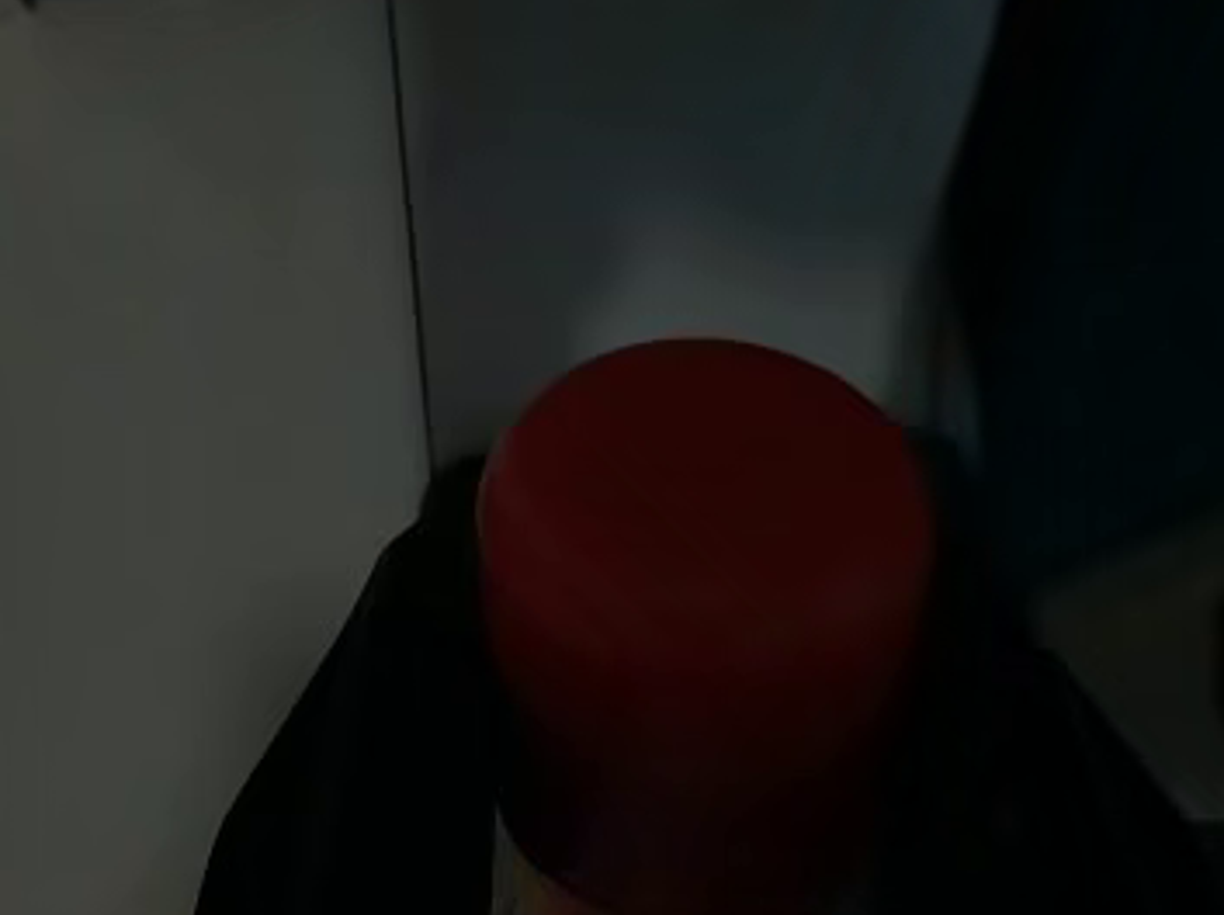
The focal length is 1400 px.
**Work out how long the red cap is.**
35 millimeters.

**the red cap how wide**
22 millimeters.

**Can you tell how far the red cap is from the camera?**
73 millimeters.

